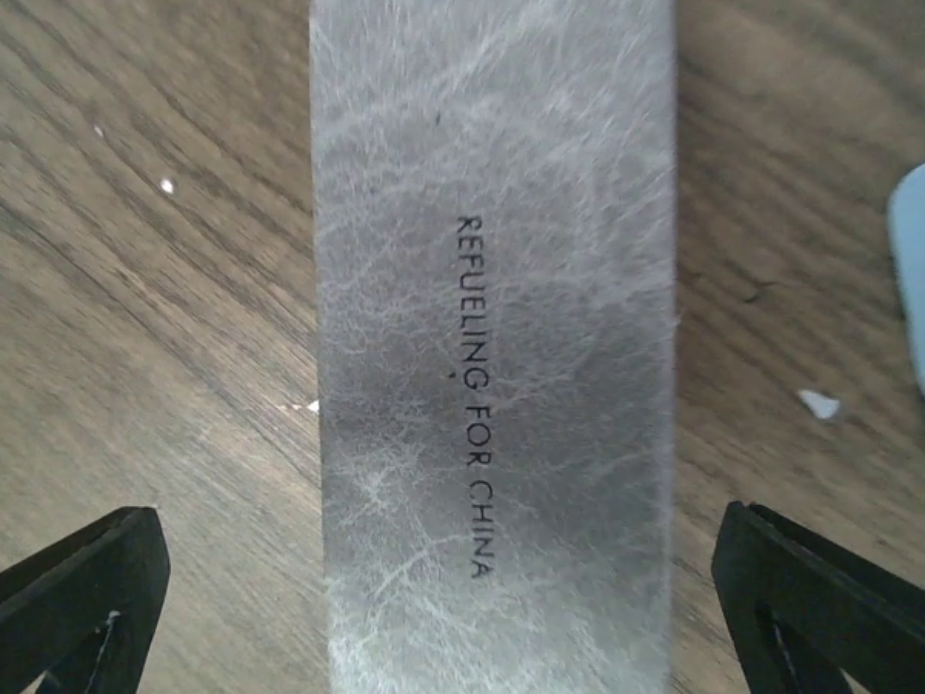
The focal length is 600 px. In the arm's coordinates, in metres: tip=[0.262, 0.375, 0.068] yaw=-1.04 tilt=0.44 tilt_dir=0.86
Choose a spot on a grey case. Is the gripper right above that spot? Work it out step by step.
Grey case: pixel (494, 340)
Spot straight below the gripper: (452, 507)
Gap right in the image ≈ 0.008 m
Gap up in the image ≈ 0.031 m
Image right, in the arm's axes = (cos(yaw), sin(yaw)) = (cos(-1.04), sin(-1.04)) = (0.506, -0.862)
Image up, in the arm's axes = (-sin(yaw), cos(yaw)) = (0.862, 0.506)
Move = gap right × image right + gap up × image up = 0.008 × (0.506, -0.862) + 0.031 × (0.862, 0.506) = (0.031, 0.009) m
New position = tip + move = (0.262, 0.375) + (0.031, 0.009) = (0.293, 0.384) m
Distance to move = √(0.031² + 0.009²) = 0.032 m
Lined up (within 0.02 m)? 0.032 ≥ 0.02, so no
